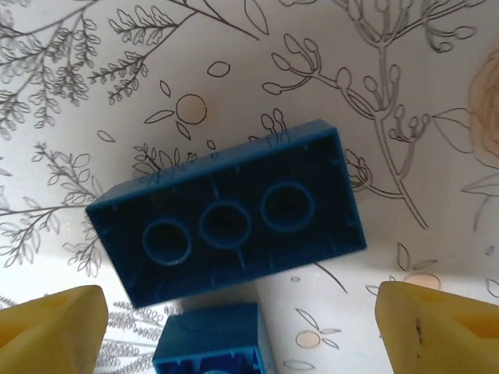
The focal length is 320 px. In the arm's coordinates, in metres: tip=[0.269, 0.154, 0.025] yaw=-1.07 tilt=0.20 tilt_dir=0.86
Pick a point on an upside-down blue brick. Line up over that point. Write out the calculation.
Upside-down blue brick: pixel (226, 218)
Where the gripper would land: (243, 270)
Error right in the picture ≈ -0.005 m
Error up in the picture ≈ 0.024 m
Picture right, in the arm's axes = (cos(yaw), sin(yaw)) = (cos(-1.07), sin(-1.07)) = (0.480, -0.877)
Picture up, in the arm's axes = (-sin(yaw), cos(yaw)) = (0.877, 0.480)
Move = error right × picture right + error up × picture up = -0.005 × (0.480, -0.877) + 0.024 × (0.877, 0.480) = (0.019, 0.016) m
Goal = tip + move = (0.269, 0.154) + (0.019, 0.016) = (0.288, 0.170) m
Distance to move = √(0.019² + 0.016²) = 0.025 m
Lined up to begin with (within 0.02 m)? 0.025 ≥ 0.02, so no
